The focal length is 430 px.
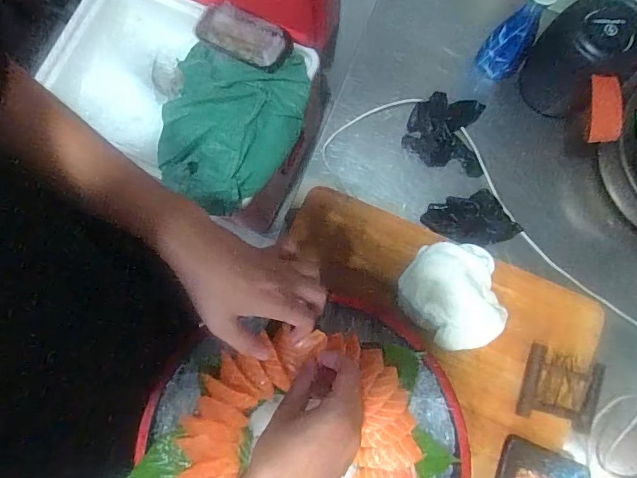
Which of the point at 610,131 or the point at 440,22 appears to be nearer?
the point at 610,131

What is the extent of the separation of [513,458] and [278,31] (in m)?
0.966

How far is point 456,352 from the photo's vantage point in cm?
49.5

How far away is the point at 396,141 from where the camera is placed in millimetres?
587

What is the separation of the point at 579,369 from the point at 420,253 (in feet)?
0.709

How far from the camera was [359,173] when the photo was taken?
1.912ft

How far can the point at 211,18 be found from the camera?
40.30 inches

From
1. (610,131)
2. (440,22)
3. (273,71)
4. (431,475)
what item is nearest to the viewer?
(431,475)

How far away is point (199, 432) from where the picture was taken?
1.333 ft

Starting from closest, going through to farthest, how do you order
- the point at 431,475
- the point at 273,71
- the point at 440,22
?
the point at 431,475 < the point at 440,22 < the point at 273,71

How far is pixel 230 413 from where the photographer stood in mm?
408

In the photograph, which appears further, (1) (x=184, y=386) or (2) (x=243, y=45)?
(2) (x=243, y=45)

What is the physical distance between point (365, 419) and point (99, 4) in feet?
4.246

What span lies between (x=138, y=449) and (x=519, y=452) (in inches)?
15.55

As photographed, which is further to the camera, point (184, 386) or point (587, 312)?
point (587, 312)

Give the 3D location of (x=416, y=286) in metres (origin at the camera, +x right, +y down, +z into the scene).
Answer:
(0.113, 0.055, 0.494)

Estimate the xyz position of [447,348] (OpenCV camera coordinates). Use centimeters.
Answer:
(14.6, 12.3, 48.7)

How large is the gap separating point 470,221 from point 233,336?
0.343 meters

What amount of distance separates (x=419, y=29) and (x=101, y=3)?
2.853ft

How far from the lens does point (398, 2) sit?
91.2 cm

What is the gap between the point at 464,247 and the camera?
500 millimetres

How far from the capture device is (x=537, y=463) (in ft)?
1.506

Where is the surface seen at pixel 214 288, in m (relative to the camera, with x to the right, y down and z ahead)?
(-0.087, 0.042, 0.363)
